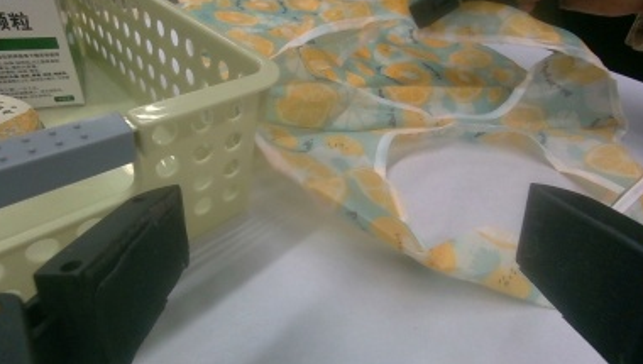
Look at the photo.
Q: distance camera the point at (180, 339)
Report lengths in meters.
A: 0.145 m
Q: Work out whether the point at (308, 159) or the point at (329, 256) is the more distant one.
A: the point at (308, 159)
Q: From where this photo was taken, how far away is the point at (515, 317) (meters)?
A: 0.178 m
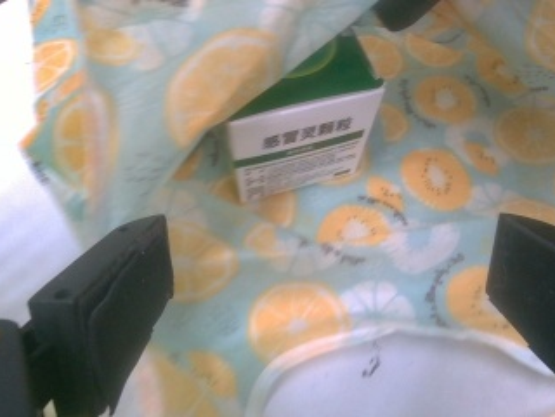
Q: distance camera the point at (500, 117)
Report lengths in meters.
A: 0.263 m
Q: Work out whether the point at (420, 125) or the point at (139, 63) is the more distant one.
A: the point at (420, 125)
Q: From where this photo was taken, how far away is the point at (422, 65) (meters)?
A: 0.283 m
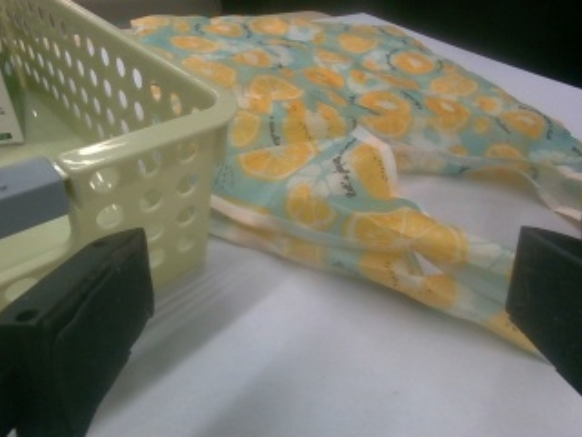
Q: distance camera the point at (562, 208)
Report lengths in meters.
A: 0.259 m
Q: Work out whether the point at (173, 277) or the point at (215, 104) is the more distant one.
A: the point at (173, 277)
Q: From where this photo was taken, how far away is the point at (359, 394) (meters)?
A: 0.154 m
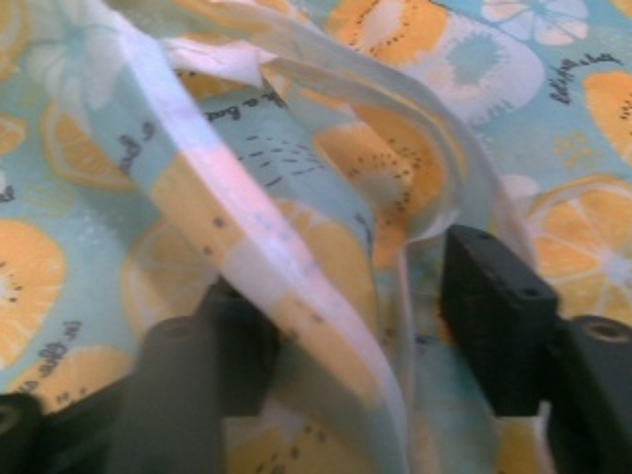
Q: distance camera the point at (145, 206)
Report lengths in meters.
A: 0.118 m
Q: Work out whether the point at (528, 22) or the point at (318, 99) is the more distant one.
A: the point at (528, 22)
Q: From where this photo was taken, how far away is the point at (421, 182) (meters)?
A: 0.109 m
